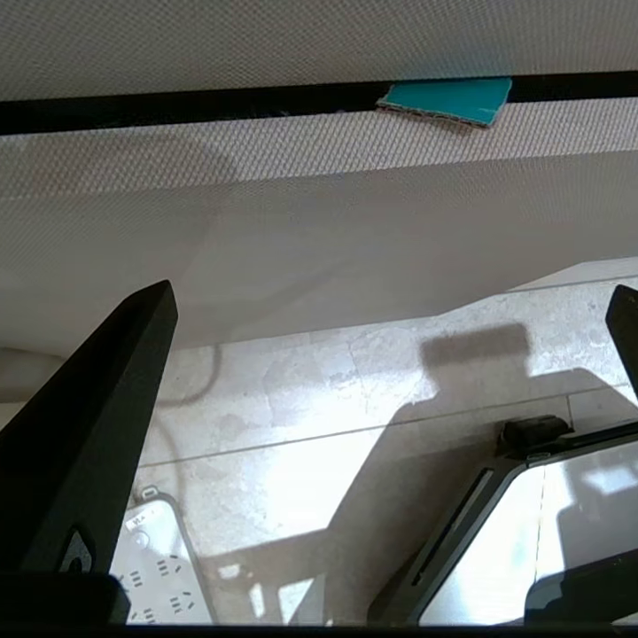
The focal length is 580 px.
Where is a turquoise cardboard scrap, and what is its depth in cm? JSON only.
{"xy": [464, 100], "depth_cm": 14.4}
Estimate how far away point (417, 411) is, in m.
0.743
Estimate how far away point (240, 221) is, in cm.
18.1
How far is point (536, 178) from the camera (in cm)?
17.8
